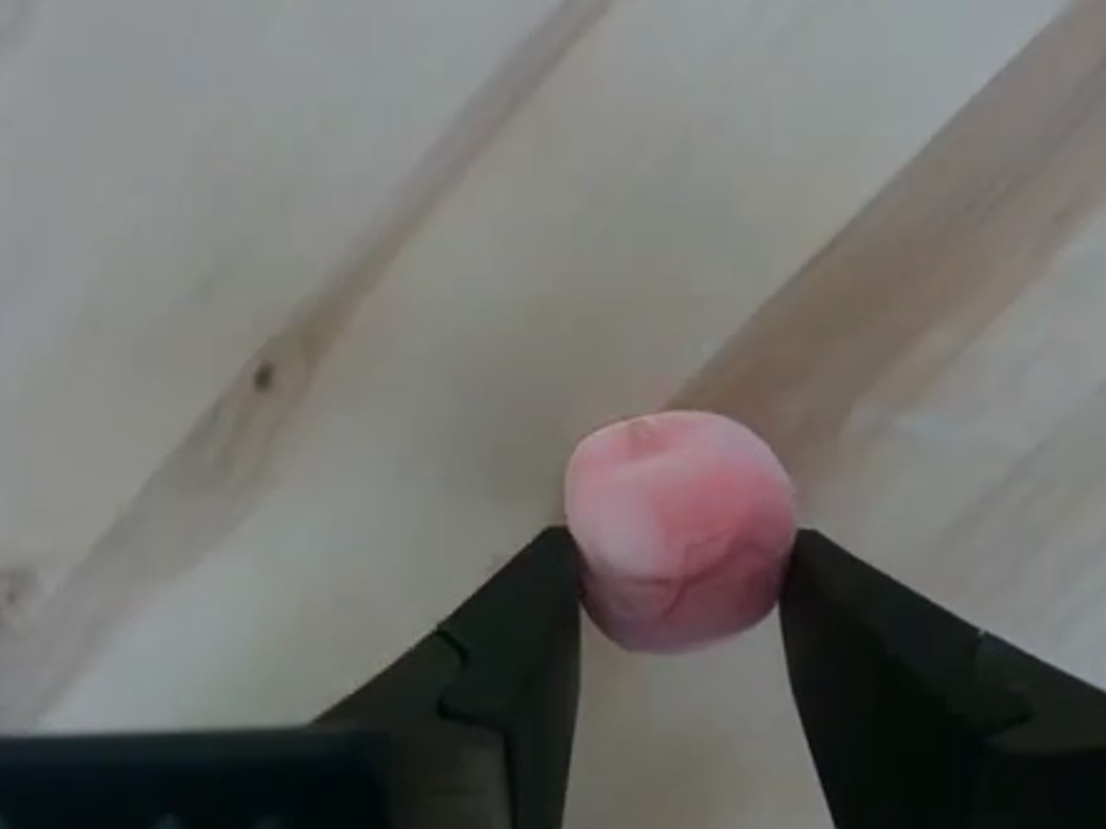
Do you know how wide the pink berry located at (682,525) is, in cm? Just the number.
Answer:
2.8
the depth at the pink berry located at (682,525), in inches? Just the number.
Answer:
3.8
